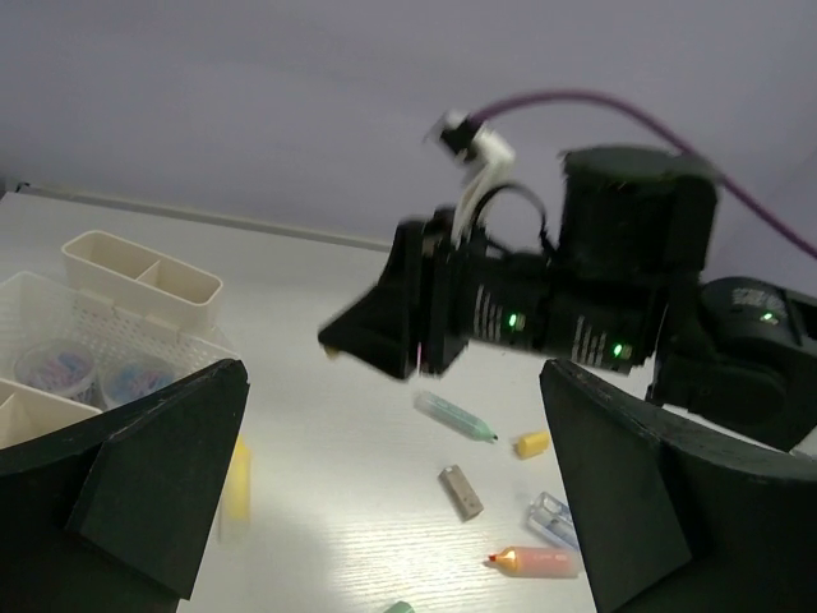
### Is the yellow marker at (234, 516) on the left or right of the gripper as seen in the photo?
Left.

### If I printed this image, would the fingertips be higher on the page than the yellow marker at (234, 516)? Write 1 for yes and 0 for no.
1.

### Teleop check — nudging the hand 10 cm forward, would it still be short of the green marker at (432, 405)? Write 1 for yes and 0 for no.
1

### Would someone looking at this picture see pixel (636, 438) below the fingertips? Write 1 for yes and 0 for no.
1.

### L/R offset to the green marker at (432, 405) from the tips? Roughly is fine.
3 cm right.

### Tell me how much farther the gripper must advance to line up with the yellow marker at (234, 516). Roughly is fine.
5 cm.

